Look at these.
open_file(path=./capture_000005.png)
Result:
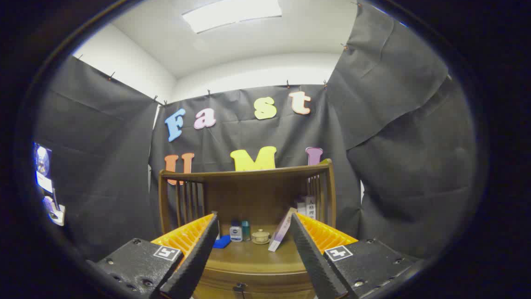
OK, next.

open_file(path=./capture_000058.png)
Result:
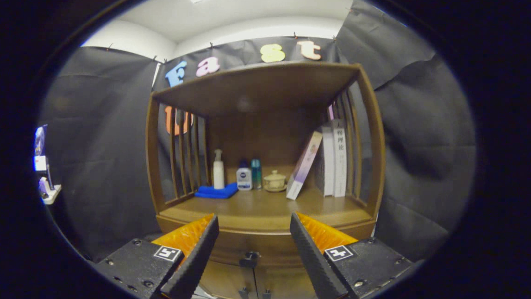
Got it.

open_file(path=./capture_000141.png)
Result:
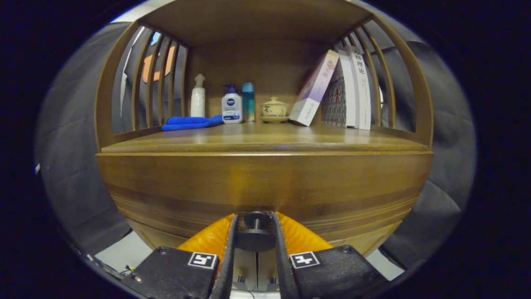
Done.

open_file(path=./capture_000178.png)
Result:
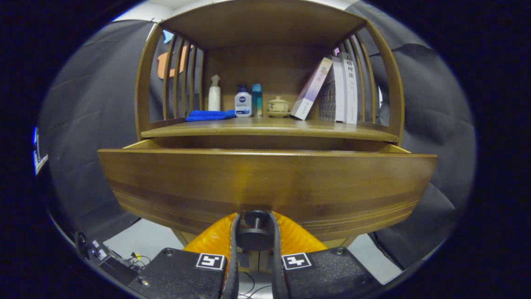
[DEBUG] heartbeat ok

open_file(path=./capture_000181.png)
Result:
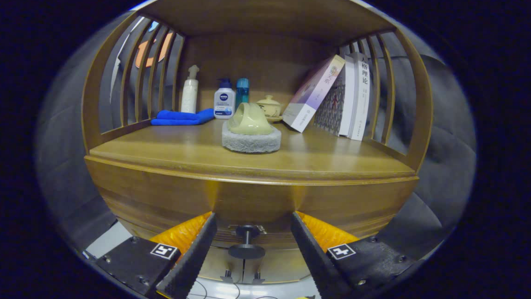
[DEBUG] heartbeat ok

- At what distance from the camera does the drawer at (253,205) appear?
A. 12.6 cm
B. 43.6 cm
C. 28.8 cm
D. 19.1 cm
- A
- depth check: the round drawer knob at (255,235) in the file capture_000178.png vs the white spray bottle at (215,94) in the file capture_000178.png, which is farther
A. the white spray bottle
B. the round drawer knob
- A
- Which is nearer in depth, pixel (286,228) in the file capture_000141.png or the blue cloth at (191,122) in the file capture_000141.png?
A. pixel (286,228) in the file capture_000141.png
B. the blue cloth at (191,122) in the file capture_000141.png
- A
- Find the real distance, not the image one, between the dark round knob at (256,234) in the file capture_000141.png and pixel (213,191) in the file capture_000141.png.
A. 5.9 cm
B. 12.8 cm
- A
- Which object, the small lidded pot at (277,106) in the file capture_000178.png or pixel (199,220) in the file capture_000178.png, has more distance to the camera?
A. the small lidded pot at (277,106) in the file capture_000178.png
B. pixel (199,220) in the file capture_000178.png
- A
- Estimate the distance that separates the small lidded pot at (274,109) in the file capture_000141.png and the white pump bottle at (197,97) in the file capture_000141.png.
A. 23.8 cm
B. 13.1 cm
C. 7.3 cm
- A
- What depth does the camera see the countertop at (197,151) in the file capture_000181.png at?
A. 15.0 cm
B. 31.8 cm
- A
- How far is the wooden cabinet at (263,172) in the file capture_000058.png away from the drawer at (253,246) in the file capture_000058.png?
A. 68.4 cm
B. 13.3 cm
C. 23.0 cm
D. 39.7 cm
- D
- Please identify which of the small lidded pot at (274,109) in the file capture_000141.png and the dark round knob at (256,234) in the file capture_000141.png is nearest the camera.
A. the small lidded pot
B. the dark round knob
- B
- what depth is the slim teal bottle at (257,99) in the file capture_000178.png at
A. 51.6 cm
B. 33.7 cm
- A
